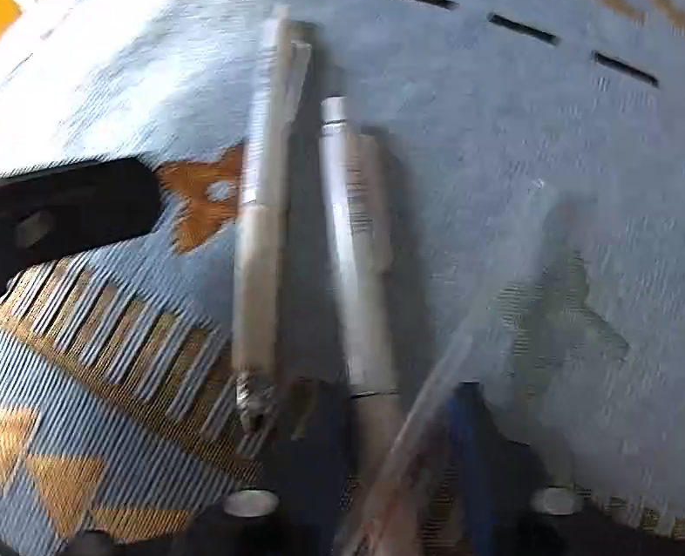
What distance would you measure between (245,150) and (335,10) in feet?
0.218

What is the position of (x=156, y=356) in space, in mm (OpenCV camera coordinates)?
(-49, 21, 133)

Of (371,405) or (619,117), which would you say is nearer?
(371,405)

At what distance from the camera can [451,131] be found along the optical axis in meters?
0.153

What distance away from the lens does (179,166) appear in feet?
0.510

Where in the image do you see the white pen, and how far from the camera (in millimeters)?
(262, 220), 141 millimeters

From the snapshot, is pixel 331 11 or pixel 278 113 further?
pixel 331 11

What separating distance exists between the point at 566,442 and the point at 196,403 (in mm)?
91

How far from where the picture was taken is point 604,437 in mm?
116

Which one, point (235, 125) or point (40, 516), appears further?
point (235, 125)

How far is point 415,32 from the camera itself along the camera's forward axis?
0.169 meters

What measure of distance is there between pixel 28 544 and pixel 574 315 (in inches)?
6.31

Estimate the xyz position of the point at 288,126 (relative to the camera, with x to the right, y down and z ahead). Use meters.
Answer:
(-0.017, -0.045, 0.155)

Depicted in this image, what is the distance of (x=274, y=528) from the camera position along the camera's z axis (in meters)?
0.076

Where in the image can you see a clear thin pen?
(476, 308)

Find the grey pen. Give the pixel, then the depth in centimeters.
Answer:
(358, 255), 13.4 centimeters

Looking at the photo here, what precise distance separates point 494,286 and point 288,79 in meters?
0.091

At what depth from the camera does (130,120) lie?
0.164 m

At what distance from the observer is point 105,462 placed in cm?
12.4

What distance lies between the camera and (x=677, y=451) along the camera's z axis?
11.2cm
